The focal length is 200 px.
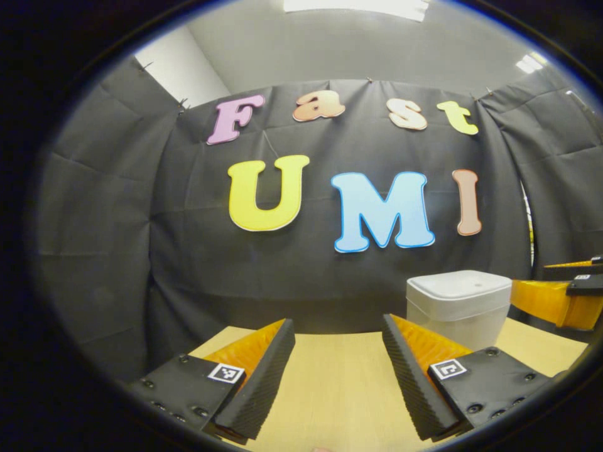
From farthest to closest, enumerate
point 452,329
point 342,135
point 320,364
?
point 342,135
point 320,364
point 452,329

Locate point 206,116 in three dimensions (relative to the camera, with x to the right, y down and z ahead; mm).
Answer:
(-643, -787, 1003)

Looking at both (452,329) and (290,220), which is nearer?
(452,329)

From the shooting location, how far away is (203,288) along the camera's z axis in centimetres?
83.5

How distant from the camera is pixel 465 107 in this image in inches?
30.76

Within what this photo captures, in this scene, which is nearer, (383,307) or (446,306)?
(446,306)

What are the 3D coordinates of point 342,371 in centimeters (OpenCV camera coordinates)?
(9.7, 48.9, 43.5)

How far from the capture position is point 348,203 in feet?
2.574

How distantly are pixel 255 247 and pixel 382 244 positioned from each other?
522mm

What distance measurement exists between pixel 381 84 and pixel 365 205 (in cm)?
94.3

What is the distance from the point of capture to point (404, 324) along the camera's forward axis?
115 mm

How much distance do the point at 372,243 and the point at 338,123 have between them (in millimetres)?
671

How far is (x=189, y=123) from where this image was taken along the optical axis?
1.020 meters

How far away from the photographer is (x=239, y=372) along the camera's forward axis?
0.063 m

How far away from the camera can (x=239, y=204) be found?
0.847m

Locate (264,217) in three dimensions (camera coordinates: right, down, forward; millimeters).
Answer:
(-157, -40, 827)

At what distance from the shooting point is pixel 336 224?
2.583 feet

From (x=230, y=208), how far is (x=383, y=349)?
2.902 ft

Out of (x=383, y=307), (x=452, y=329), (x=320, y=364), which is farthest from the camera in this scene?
(x=383, y=307)

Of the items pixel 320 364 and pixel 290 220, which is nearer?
pixel 320 364

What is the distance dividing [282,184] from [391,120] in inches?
26.29

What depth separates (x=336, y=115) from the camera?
866 mm

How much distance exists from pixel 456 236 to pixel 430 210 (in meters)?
0.201
